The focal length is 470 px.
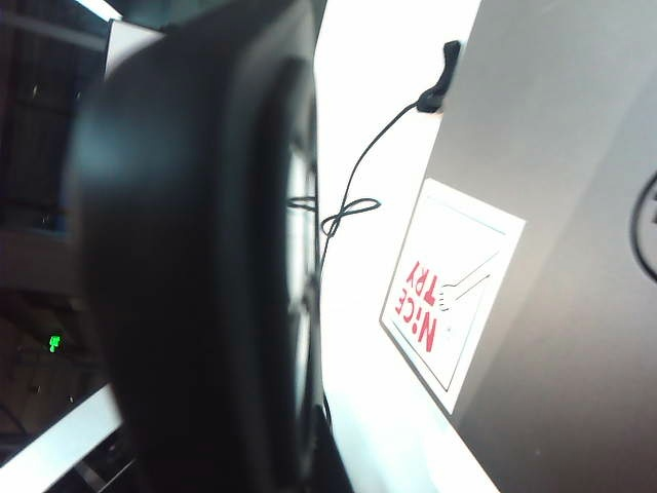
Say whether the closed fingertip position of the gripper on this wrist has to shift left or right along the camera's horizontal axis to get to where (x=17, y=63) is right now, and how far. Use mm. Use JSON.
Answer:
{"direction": "left", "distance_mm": 2504}

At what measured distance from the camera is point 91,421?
0.590 ft

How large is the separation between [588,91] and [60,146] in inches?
179.01

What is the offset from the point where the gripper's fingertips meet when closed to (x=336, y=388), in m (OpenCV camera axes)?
(0.010, 0.087, 0.309)

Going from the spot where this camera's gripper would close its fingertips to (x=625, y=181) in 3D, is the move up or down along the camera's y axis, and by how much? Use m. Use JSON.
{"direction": "up", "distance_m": 0.057}

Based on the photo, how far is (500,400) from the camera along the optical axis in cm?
18.1

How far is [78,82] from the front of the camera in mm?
3906

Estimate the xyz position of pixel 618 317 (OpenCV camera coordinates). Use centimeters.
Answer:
(8.5, 2.2, 14.0)

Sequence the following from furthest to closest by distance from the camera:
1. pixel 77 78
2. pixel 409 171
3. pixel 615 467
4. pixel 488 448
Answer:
pixel 77 78 → pixel 409 171 → pixel 488 448 → pixel 615 467

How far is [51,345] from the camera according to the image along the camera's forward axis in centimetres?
421.1

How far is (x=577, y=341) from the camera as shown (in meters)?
0.15

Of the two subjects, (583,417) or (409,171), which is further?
(409,171)

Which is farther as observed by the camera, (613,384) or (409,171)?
(409,171)

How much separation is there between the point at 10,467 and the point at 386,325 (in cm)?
19.3

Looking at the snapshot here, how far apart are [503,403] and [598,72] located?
12.5cm

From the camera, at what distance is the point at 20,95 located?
379.3 cm

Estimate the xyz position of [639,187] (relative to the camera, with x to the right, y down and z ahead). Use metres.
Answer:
(0.091, -0.017, 0.141)

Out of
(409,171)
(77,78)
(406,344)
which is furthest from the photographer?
(77,78)

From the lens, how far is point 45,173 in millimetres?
3947

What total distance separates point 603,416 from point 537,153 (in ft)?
0.33

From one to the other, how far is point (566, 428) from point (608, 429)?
1.6 centimetres

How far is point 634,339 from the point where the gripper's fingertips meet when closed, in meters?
0.10

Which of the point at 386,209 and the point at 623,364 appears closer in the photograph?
the point at 623,364

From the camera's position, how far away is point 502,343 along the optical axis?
185 mm

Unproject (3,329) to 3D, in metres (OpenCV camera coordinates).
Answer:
(-2.889, 0.735, 4.085)

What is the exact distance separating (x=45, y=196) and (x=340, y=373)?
171.71 inches

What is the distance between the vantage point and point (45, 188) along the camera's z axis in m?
3.96
